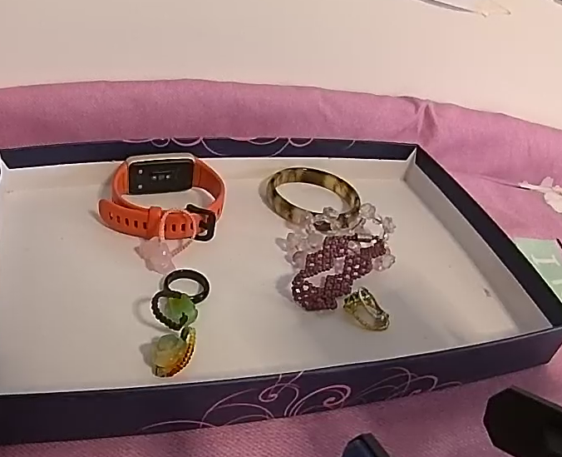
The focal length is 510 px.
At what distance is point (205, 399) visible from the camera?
0.172 metres

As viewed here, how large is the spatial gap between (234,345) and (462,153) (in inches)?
13.68

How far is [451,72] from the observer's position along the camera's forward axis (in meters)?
0.458

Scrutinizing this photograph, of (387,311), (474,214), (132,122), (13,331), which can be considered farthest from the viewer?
(132,122)

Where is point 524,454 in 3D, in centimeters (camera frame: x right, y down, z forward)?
(7.2, 5.7, 12.1)

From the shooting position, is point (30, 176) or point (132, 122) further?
point (132, 122)

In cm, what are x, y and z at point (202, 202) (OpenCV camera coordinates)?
(-4.7, -1.6, 30.6)

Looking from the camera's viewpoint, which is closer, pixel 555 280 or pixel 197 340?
pixel 197 340

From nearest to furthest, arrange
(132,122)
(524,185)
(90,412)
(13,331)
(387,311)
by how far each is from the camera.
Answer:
(90,412)
(13,331)
(387,311)
(132,122)
(524,185)

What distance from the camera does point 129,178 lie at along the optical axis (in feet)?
0.964

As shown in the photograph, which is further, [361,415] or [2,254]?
[2,254]

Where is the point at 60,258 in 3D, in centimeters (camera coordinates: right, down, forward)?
(-11.1, 1.4, 24.2)

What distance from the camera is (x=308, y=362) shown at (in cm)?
22.4

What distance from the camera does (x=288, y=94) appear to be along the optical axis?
1.320ft

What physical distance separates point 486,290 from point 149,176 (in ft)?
0.720

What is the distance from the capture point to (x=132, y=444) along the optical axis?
17.1cm

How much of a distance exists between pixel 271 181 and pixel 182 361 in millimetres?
154

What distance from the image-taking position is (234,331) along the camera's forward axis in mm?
229

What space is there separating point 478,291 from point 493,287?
15 mm

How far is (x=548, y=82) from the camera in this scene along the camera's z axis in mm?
505

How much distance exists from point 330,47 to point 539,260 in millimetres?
231

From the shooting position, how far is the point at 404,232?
1.083 feet

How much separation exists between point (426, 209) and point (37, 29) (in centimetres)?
30.6
